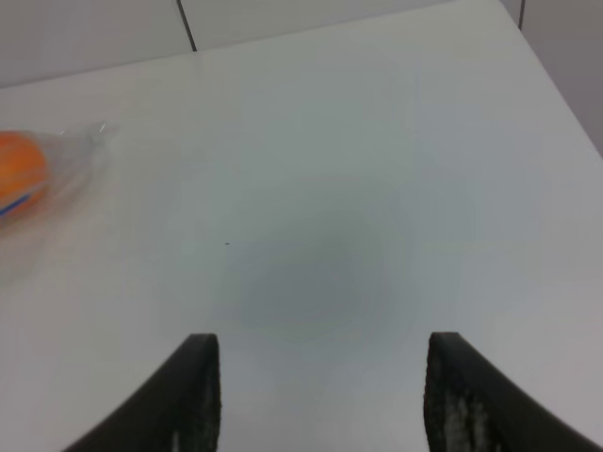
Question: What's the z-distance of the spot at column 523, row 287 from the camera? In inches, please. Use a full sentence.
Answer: The spot at column 523, row 287 lies at roughly 16.0 inches from the camera.

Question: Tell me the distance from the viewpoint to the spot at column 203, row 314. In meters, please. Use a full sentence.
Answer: The distance between the lens and the spot at column 203, row 314 is 0.434 meters.

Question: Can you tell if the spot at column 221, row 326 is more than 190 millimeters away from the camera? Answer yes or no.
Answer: yes

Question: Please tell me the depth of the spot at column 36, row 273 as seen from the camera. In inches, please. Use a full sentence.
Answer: The spot at column 36, row 273 is at a depth of 19.3 inches.

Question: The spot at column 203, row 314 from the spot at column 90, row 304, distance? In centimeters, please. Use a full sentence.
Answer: The spot at column 90, row 304 lies at a distance from the spot at column 203, row 314 of about 9.8 centimeters.

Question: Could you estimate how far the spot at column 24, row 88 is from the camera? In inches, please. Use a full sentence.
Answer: From the lens, the spot at column 24, row 88 is about 26.3 inches away.

